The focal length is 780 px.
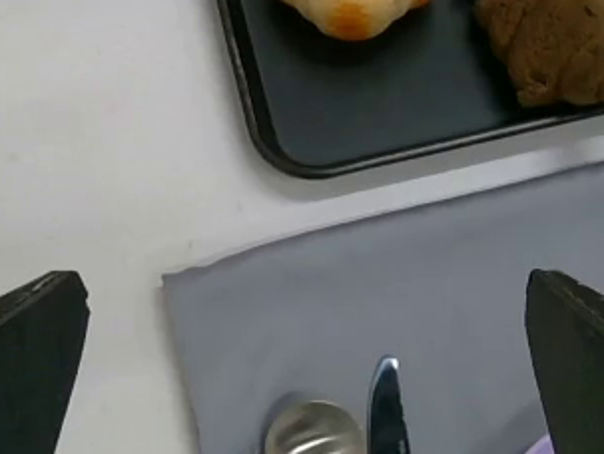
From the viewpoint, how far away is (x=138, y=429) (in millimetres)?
396

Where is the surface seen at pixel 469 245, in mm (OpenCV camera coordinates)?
(90, 10, 417)

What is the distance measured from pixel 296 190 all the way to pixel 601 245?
169 millimetres

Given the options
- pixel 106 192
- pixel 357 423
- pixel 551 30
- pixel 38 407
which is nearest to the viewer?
pixel 38 407

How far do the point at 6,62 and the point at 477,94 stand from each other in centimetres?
28.0

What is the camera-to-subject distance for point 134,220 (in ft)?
1.420

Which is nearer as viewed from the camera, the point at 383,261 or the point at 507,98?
the point at 383,261

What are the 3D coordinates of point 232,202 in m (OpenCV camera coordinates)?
(-0.038, -0.014, 0.435)

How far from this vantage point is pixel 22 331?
12.4 cm

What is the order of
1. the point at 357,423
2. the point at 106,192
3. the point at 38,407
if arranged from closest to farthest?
the point at 38,407
the point at 357,423
the point at 106,192

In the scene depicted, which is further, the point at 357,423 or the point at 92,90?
the point at 92,90

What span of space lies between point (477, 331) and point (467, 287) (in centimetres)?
2.4

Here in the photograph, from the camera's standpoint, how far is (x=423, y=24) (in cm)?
46.7

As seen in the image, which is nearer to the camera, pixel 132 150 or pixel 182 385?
pixel 182 385

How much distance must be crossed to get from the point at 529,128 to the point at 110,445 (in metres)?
0.278

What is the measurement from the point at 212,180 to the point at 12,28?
0.530 ft

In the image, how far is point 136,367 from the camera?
406mm

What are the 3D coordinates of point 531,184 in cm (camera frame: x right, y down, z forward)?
(12.7, -2.4, 42.8)

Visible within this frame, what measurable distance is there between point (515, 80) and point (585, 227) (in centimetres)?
9.0

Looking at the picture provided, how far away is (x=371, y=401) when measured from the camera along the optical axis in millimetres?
391

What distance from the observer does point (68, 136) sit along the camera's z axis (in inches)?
17.75

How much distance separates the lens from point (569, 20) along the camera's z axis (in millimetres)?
406

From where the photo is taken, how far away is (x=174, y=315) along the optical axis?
408 millimetres
